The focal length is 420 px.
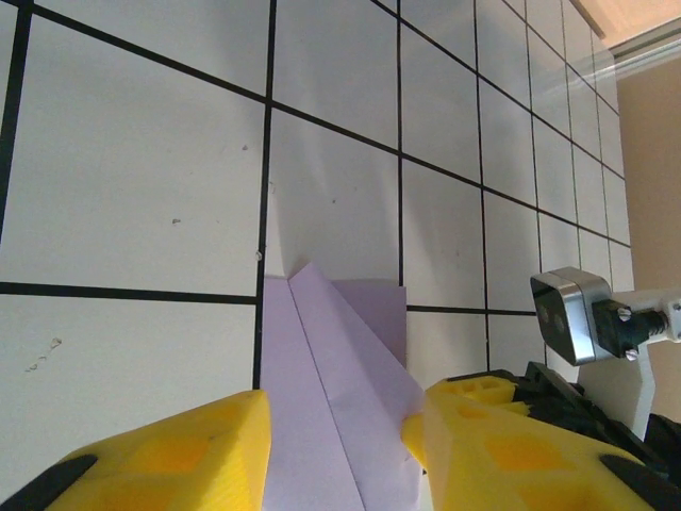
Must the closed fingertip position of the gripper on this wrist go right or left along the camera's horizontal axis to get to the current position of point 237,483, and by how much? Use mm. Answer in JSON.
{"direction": "left", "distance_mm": 18}

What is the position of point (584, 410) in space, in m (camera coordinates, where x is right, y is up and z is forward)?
(0.122, -0.075, 0.206)

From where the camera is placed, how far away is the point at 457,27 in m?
0.340

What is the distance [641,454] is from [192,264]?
0.687 feet

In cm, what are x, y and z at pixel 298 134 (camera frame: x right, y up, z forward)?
(-2.1, 6.5, 22.3)

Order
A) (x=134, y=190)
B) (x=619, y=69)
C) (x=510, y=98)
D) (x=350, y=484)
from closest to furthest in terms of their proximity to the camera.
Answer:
1. (x=134, y=190)
2. (x=350, y=484)
3. (x=510, y=98)
4. (x=619, y=69)

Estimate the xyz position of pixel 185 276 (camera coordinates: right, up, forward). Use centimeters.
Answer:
(-6.4, -0.8, 17.6)

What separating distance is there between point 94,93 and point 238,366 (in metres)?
0.125

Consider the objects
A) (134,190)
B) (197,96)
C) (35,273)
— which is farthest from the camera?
(197,96)

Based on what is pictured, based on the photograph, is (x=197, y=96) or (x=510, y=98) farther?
(x=510, y=98)

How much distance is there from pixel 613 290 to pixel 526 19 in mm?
338

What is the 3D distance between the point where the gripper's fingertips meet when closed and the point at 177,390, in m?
0.102

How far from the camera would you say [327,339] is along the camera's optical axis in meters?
0.221

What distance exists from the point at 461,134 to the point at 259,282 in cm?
21.5

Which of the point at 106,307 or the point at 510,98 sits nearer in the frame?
the point at 106,307

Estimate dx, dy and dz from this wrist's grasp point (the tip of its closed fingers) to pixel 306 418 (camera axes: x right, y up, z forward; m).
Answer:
(-0.017, -0.045, 0.114)

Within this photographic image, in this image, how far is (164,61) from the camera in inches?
7.05

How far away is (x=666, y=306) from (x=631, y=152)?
23.48 inches

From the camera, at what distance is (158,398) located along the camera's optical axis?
16.3 centimetres

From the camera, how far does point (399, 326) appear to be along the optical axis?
0.848 ft

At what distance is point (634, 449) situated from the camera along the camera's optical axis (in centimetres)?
18.3

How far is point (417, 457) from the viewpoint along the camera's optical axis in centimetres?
21.7

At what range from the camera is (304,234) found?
21.8 cm

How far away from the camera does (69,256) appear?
149 millimetres

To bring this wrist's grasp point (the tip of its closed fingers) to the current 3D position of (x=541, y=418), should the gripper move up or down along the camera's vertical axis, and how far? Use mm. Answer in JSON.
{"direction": "down", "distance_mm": 41}

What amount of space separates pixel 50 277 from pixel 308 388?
122mm

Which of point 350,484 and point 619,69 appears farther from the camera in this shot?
point 619,69
